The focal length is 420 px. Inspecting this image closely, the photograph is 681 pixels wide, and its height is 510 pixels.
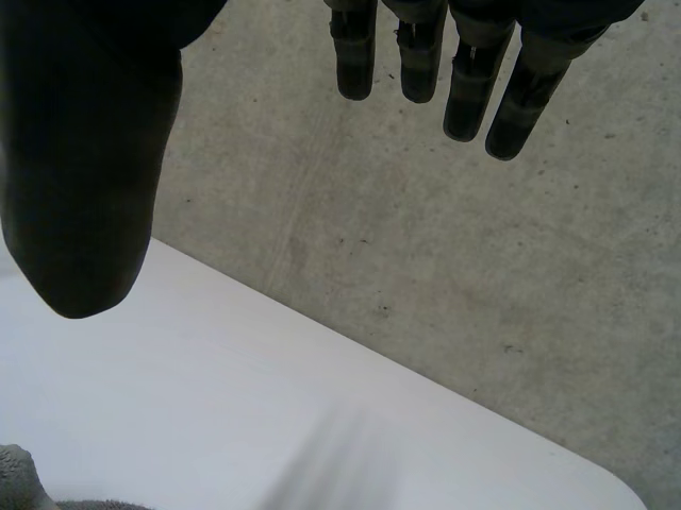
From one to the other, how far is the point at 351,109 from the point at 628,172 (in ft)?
1.33

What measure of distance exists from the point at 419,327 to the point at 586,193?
0.32 meters

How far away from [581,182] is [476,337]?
276 millimetres

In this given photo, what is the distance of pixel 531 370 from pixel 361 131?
46.1 centimetres

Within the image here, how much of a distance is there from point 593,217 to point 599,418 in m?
0.30

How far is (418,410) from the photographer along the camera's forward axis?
615 millimetres

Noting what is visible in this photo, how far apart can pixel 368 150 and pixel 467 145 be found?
0.15 metres

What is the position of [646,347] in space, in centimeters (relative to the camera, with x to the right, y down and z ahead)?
(44.1, 13.8, 59.1)

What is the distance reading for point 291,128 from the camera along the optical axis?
711 mm

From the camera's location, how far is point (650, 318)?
584mm

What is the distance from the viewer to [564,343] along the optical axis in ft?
2.05

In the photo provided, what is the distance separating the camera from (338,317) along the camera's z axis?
73.4cm

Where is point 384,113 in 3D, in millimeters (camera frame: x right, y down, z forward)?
(75, -218, 659)

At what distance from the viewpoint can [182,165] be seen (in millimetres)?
789

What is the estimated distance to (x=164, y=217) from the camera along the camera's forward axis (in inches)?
32.30

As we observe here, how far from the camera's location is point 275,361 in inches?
23.55

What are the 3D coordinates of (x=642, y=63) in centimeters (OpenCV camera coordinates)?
(39.9, -24.6, 54.2)

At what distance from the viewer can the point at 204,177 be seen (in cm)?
77.8
